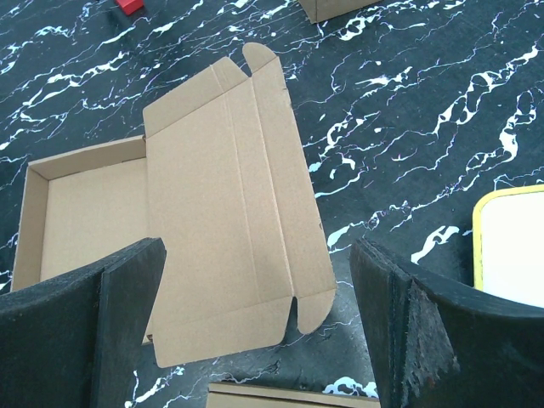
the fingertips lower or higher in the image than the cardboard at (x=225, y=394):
higher
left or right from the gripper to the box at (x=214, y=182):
left
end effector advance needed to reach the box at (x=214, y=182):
11cm
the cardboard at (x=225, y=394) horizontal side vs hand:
left
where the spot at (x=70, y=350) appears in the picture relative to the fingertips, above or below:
below
